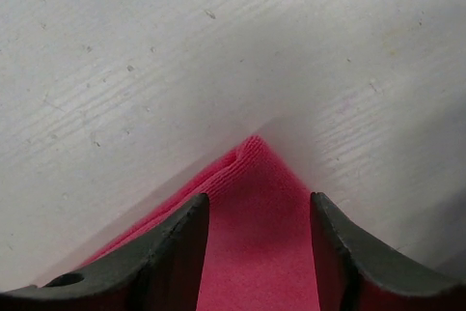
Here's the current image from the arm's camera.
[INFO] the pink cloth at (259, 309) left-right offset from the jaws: 3 millimeters left
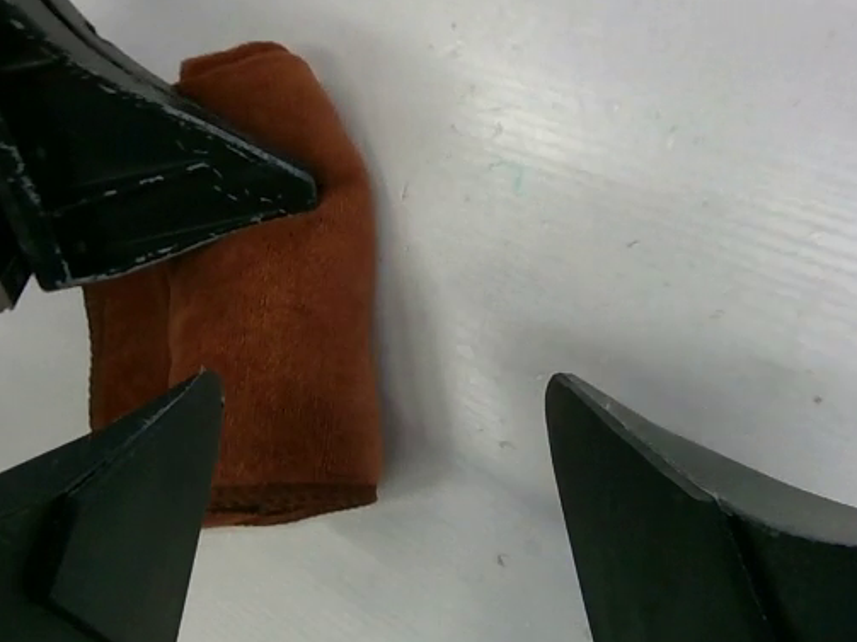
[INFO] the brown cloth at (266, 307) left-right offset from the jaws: 36 millimeters left
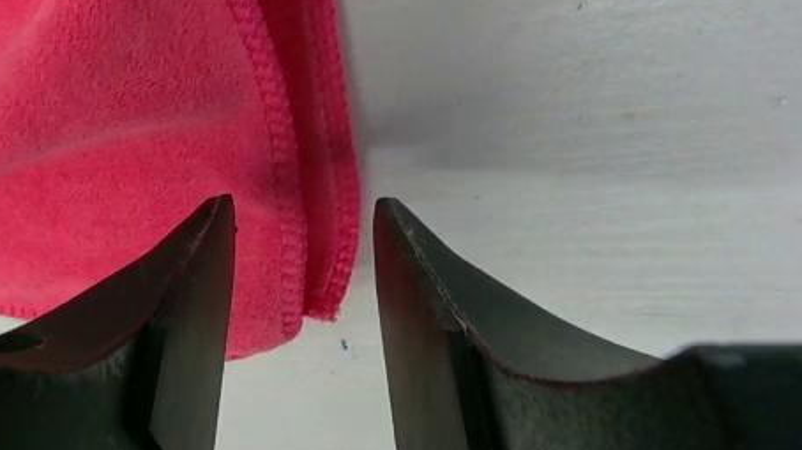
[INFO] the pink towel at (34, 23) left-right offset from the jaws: 58 millimeters left
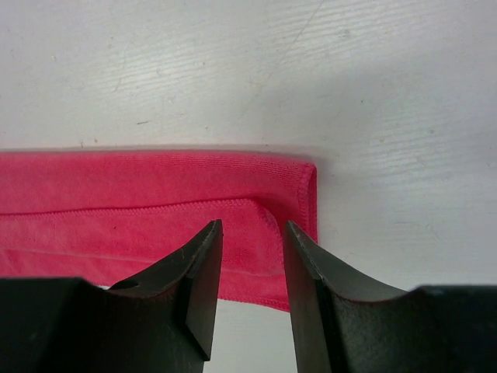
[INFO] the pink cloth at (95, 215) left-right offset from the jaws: 135 millimeters left
